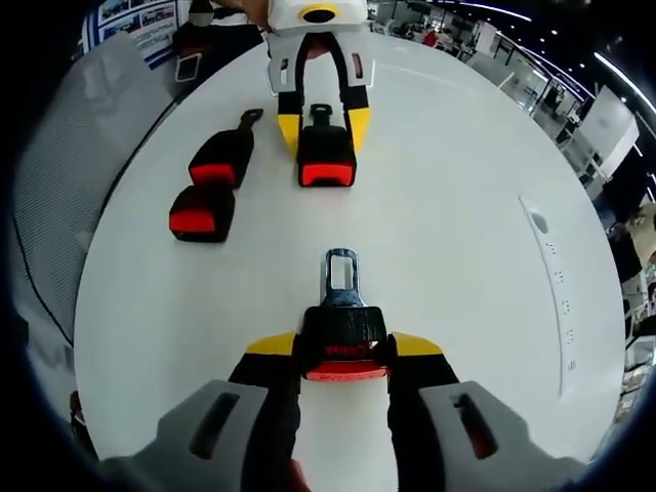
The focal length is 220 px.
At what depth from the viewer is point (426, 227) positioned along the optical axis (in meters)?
0.19

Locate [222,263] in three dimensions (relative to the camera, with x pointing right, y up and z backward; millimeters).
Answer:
(-88, -15, -153)

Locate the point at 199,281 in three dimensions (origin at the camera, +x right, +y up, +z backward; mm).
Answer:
(-106, -29, -144)

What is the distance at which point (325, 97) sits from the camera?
28.6 centimetres

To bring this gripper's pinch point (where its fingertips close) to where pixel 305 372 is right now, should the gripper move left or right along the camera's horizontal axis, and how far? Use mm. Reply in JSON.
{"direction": "left", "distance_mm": 20}

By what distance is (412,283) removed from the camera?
0.16 meters

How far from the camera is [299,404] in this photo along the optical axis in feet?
0.37

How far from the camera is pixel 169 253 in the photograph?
0.493 ft

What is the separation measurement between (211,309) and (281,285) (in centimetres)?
5.7

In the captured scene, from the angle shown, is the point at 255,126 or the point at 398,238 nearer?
the point at 398,238

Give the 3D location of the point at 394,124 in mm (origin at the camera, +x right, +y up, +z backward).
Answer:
(82, 169, -266)

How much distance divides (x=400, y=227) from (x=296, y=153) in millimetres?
116

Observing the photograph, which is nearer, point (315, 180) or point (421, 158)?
point (315, 180)

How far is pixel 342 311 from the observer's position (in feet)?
0.39

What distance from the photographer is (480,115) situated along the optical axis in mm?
360

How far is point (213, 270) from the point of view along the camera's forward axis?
15.0 cm

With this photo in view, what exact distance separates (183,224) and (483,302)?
10.23 inches

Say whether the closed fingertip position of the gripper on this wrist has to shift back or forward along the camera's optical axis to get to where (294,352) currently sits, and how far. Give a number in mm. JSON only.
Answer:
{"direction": "back", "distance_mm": 36}

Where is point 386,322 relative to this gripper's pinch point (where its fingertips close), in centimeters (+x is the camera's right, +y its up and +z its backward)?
(3.3, 0.5, -2.1)

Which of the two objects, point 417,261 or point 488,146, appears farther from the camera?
point 488,146

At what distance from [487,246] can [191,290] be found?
0.915ft

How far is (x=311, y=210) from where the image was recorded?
0.18 metres

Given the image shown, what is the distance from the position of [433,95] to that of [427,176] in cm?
29.3

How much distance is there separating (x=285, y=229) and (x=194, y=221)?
0.07m

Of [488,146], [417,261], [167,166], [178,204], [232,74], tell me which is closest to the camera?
[178,204]

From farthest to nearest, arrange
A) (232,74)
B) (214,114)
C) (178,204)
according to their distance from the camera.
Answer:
1. (232,74)
2. (214,114)
3. (178,204)

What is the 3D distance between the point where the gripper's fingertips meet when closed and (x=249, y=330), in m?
0.06
